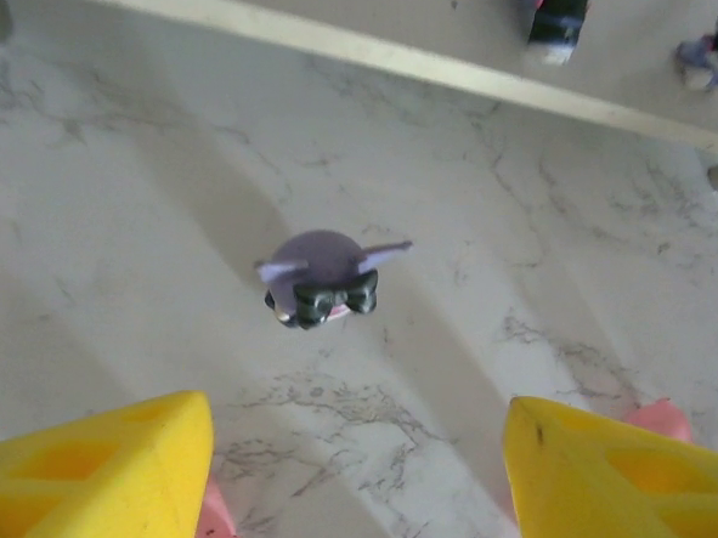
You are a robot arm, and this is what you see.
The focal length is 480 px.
Does dragging the purple figurine at (710, 61) rightward take it away from the middle of the image?
Yes.
With x increasing to the right across the image, is the x-coordinate of the dark purple-and-white figurine at (321, 278) greater than that of the purple figurine at (710, 61)?
No.
Using screen coordinates where y increases downward, is the dy needed to move a cursor from the dark purple-and-white figurine at (321, 278) to the purple figurine at (710, 61) positive or negative?
Negative.
If the rule is 'grab the dark purple-and-white figurine at (321, 278) unless it is farther from the camera than the purple figurine at (710, 61)', should the dark purple-and-white figurine at (321, 278) be grabbed?
Yes.
Does the purple figurine at (710, 61) fail to be farther from the lens than the dark purple-and-white figurine at (321, 278)?
No.
